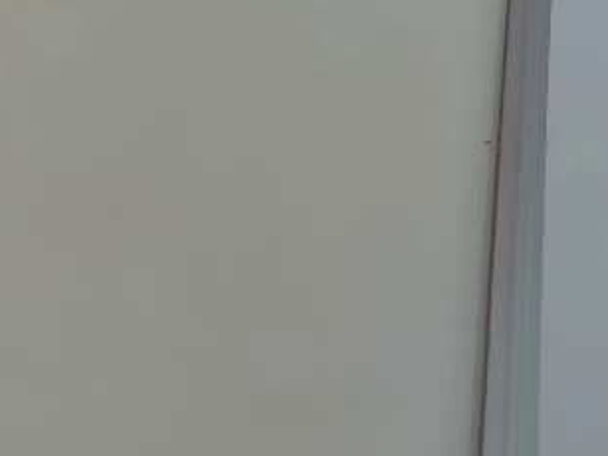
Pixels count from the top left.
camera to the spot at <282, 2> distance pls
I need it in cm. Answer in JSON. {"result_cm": 48.3}
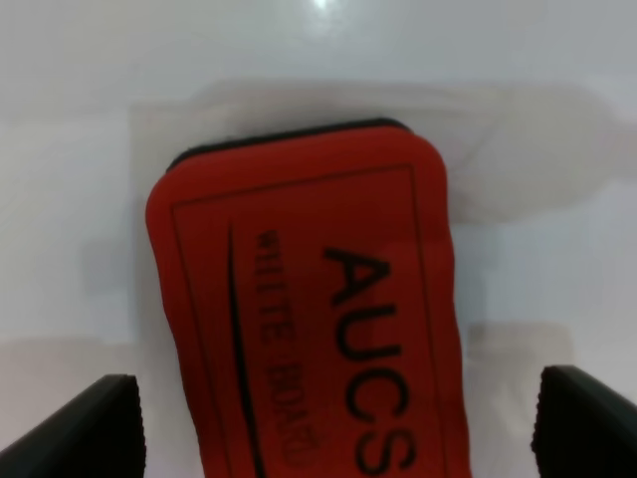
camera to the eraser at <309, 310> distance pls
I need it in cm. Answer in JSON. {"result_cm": 10.9}
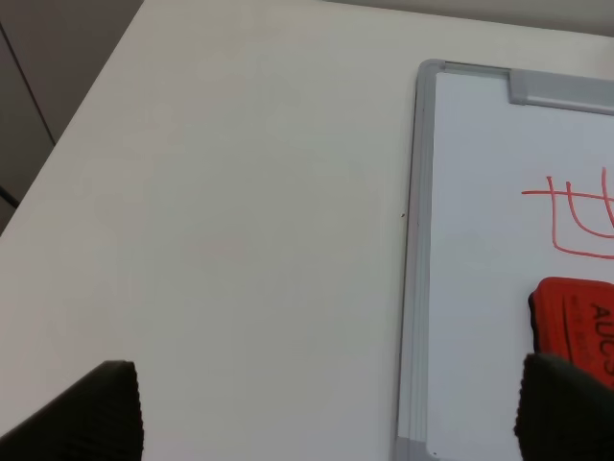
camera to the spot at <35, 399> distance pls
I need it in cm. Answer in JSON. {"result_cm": 34.0}
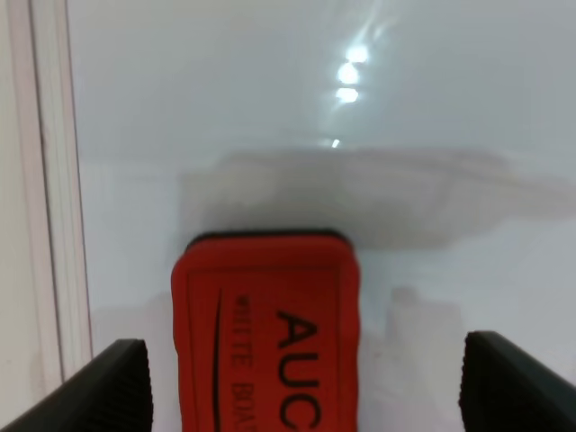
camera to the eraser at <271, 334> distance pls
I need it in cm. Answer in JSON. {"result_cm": 15.6}
